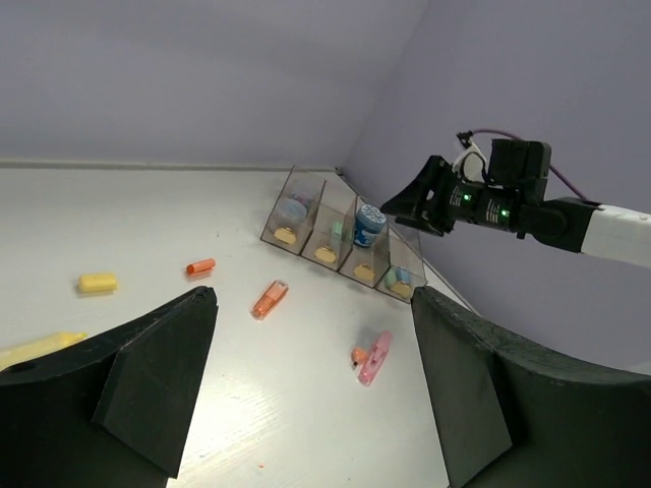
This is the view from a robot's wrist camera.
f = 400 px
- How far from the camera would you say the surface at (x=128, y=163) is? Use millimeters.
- 727 mm from the camera.
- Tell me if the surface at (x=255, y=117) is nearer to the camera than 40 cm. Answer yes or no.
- no
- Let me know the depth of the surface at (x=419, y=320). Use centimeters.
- Somewhere near 13.9 cm.
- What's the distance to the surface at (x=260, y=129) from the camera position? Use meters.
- Roughly 0.876 m.
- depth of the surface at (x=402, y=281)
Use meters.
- It's about 0.735 m away.
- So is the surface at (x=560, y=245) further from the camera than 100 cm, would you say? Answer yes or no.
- no
